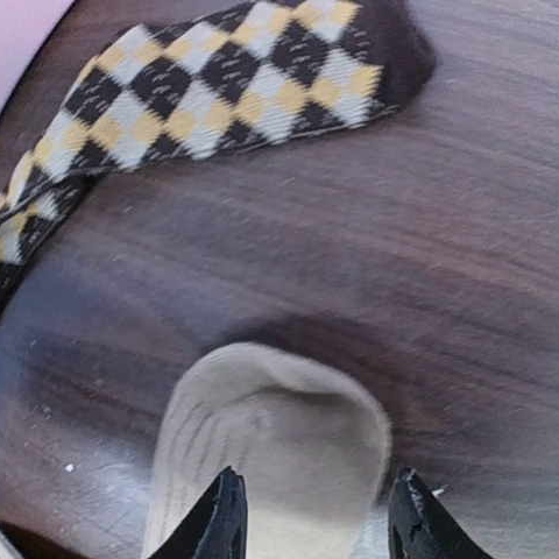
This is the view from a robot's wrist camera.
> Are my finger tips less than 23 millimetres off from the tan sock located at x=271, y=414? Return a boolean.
False
